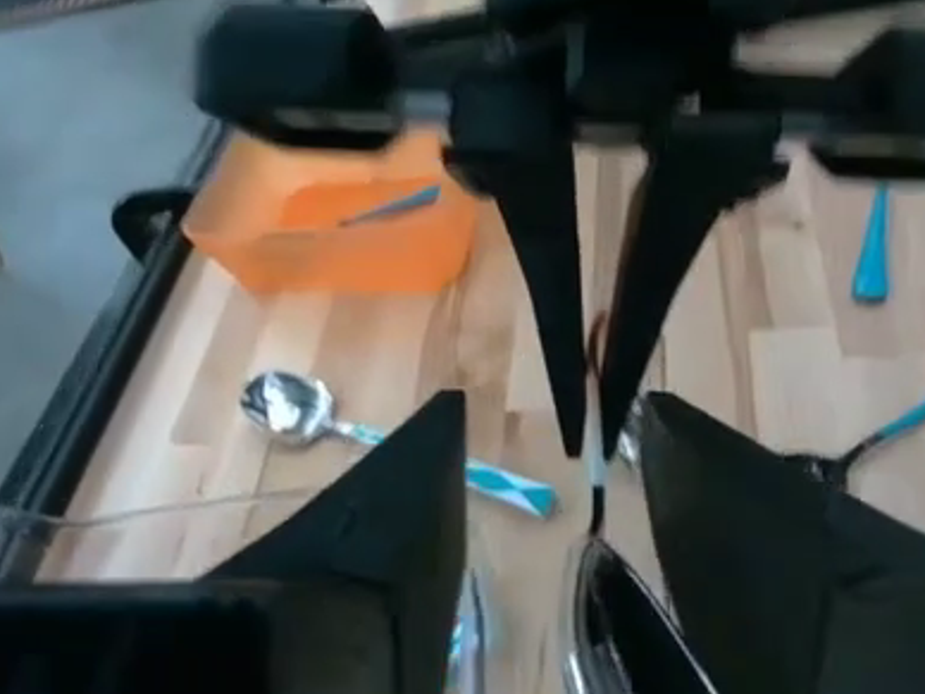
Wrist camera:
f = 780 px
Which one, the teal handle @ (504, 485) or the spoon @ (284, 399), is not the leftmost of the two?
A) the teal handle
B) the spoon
A
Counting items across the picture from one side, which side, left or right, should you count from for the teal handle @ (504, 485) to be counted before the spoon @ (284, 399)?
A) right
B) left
A
